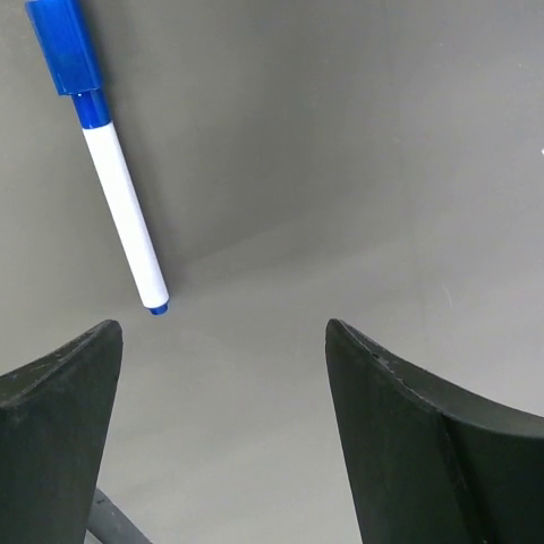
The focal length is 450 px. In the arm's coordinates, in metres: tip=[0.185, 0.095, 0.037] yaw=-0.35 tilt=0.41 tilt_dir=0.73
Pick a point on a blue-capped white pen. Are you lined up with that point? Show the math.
Blue-capped white pen: at (57, 19)
Spot straight below the gripper: (208, 290)
Error right in the image: about -0.040 m
Error up in the image: about 0.092 m
Image right, in the arm's axes = (cos(yaw), sin(yaw)) = (cos(-0.35), sin(-0.35)) = (0.939, -0.343)
Image up, in the arm's axes = (-sin(yaw), cos(yaw)) = (0.343, 0.939)
Move = error right * image right + error up * image up = -0.040 * (0.939, -0.343) + 0.092 * (0.343, 0.939) = (-0.006, 0.100) m
Goal = tip + move = (0.185, 0.095) + (-0.006, 0.100) = (0.179, 0.195) m
Distance to move = sqrt((-0.006)^2 + 0.100^2) = 0.100 m
Lined up (within 0.02 m)? 0.100 >= 0.02, so no
